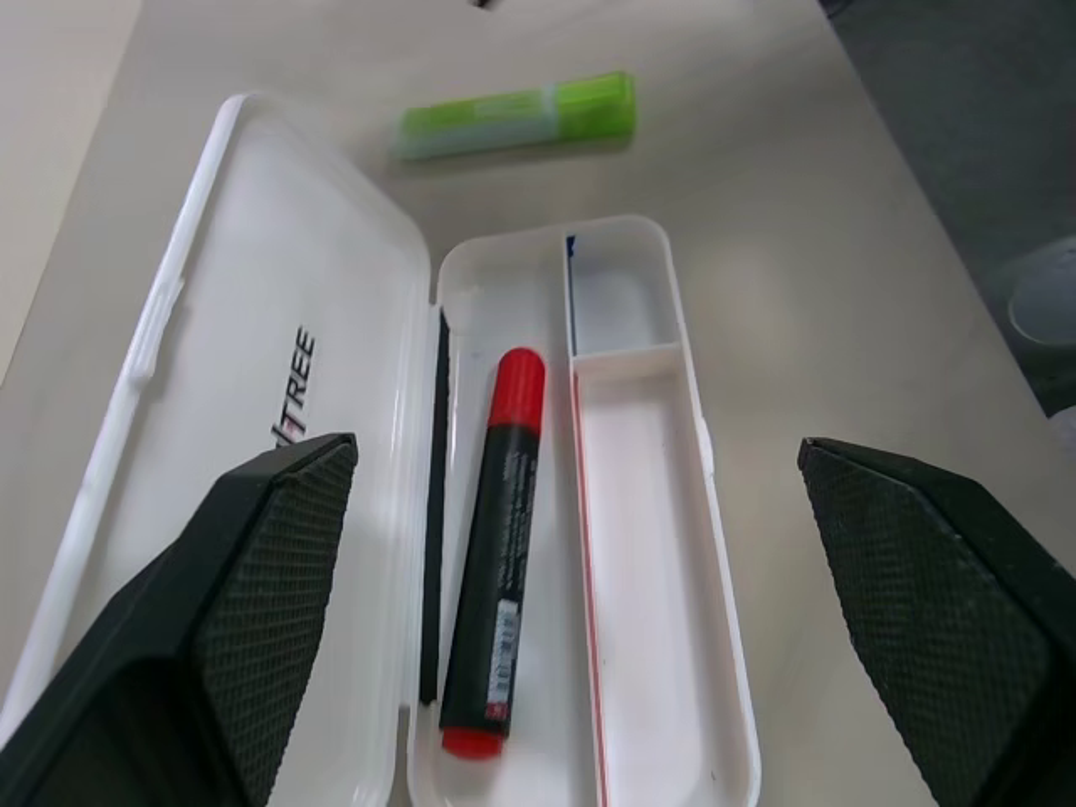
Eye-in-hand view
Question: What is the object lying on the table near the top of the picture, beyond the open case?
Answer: It is a green highlighter or marker pen.

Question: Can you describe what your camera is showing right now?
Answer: My two black gripper fingers are above a light-coloured table, where an open white plastic case holds a black marker with a red cap and a green highlighter-like pen lies beyond it.

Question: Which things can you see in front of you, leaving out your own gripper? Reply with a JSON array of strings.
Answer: ["open white pencil case", "black marker with a red cap", "green highlighter", "table"]

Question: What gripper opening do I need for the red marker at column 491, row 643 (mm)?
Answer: 17 millimeters

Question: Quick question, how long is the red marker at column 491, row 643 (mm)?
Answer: 117 millimeters

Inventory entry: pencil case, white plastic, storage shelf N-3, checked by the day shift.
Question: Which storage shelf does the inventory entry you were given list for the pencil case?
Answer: The entry lists storage shelf N-3 for the pencil case.

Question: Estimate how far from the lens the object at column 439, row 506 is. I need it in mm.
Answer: 212 millimeters

